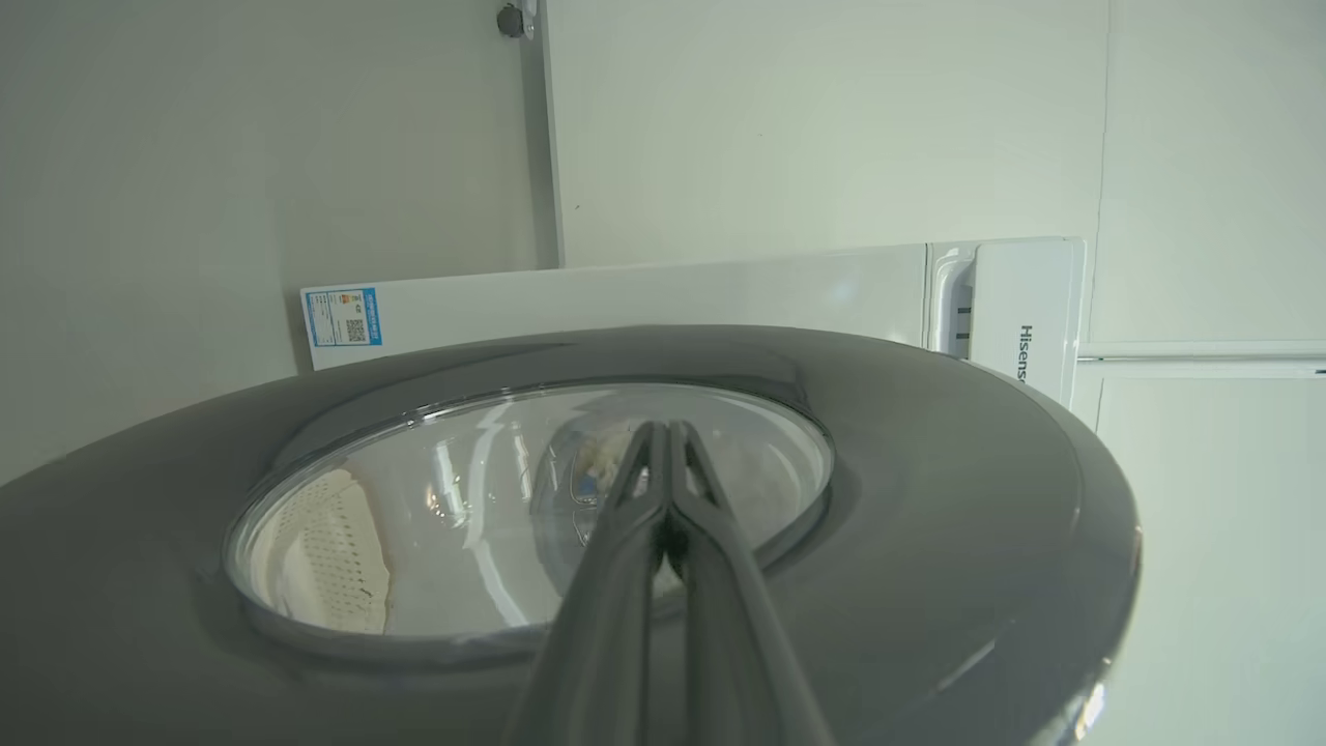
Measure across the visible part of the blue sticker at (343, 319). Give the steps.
Physical span ≈ 6.3 cm
Opposite edges: (341, 289), (345, 345)
Span in the image = √((345 − 341)² + (345 − 289)²) = 56 px
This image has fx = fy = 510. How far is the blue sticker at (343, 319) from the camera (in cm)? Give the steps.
Distance = focal length × physical span / span in the image = 510 × 6.3 / 56 = 57.4 cm
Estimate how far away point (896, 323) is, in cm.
45.7
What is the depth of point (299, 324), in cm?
61.4
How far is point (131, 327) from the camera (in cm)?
49.7
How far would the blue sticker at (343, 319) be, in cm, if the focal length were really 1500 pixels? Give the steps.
Distance = focal length × physical span / span in the image = 1500 × 6.3 / 56 = 168.8 cm
